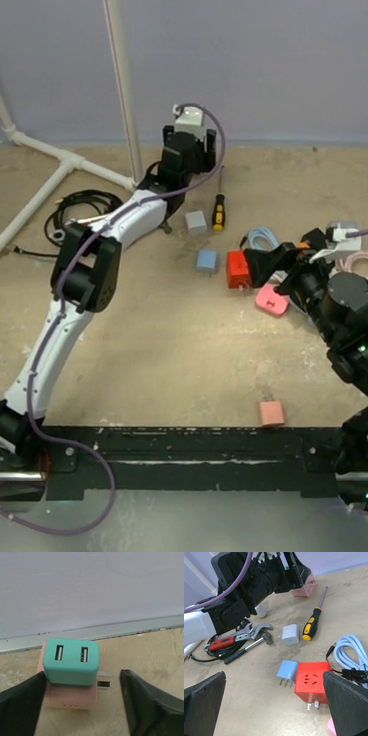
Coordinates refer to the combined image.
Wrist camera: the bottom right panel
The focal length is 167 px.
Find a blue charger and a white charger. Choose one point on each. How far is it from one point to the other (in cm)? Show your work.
Blue charger: at (286, 670), depth ≈ 36.2 cm
White charger: at (290, 633), depth ≈ 41.8 cm
Gap in the image plane ≈ 8.5 cm
Depth gap = 41.8 - 36.2 = 5.6 cm
Straight-line distance = sqrt(gap in the image plane^2 + depth gap^2) = sqrt(8.5^2 + 5.6^2) = 10.2 cm
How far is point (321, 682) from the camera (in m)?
0.277
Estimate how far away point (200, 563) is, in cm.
69.1
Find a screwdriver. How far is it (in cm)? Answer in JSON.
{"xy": [312, 623], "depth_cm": 40.4}
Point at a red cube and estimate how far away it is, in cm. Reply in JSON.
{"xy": [312, 682], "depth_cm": 28.4}
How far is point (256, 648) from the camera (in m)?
0.486
